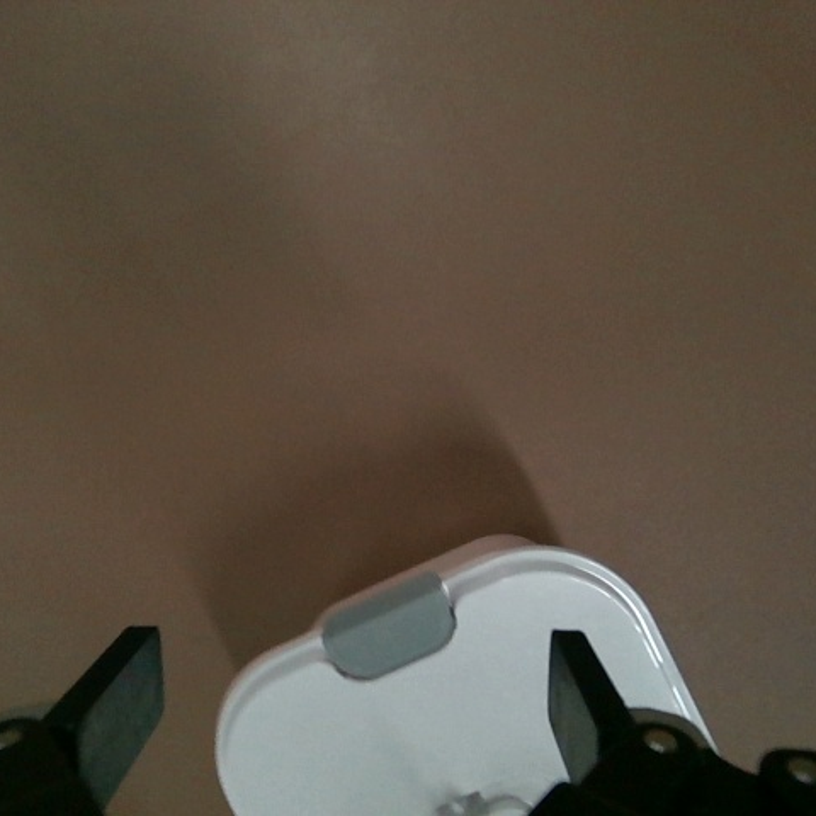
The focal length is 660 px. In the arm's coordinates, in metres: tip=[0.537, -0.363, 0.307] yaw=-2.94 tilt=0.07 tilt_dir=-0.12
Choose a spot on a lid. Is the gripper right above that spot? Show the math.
Lid: at (403, 709)
Going straight down, the gripper lands at: (412, 472)
Error right in the image ≈ 0.001 m
Error up in the image ≈ -0.094 m
Image right, in the arm's axes = (cos(yaw), sin(yaw)) = (cos(-2.94), sin(-2.94)) = (-0.980, -0.200)
Image up, in the arm's axes = (-sin(yaw), cos(yaw)) = (0.200, -0.980)
Move = error right · image right + error up · image up = 0.001 · (-0.980, -0.200) + (-0.094) · (0.200, -0.980) = (-0.020, 0.092) m
New position = tip + move = (0.537, -0.363) + (-0.020, 0.092) = (0.517, -0.271) m
Distance to move = √((-0.020)² + 0.092²) = 0.094 m
Lined up (within 0.02 m)? 0.094 ≥ 0.02, so no
